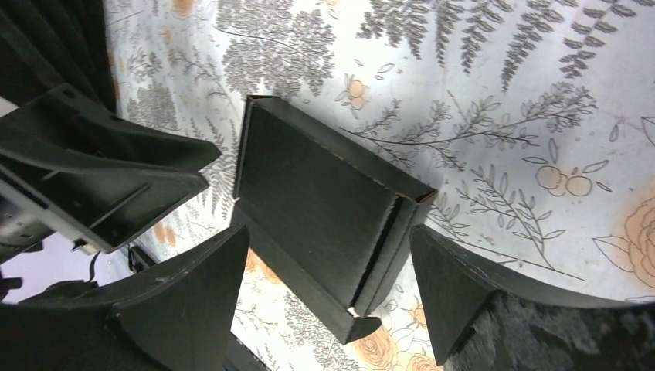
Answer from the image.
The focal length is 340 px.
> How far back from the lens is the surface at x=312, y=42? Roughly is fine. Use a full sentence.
The z-distance from the camera to the surface at x=312, y=42 is 8 in.
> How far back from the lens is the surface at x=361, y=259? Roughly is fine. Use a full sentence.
The z-distance from the camera to the surface at x=361, y=259 is 7 in.
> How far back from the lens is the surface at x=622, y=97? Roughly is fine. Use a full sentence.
The z-distance from the camera to the surface at x=622, y=97 is 4 in.
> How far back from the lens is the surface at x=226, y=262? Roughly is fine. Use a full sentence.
The z-distance from the camera to the surface at x=226, y=262 is 5 in.
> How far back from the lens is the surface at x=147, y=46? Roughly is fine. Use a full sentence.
The z-distance from the camera to the surface at x=147, y=46 is 14 in.
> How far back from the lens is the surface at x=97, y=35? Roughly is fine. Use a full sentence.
The z-distance from the camera to the surface at x=97, y=35 is 17 in.
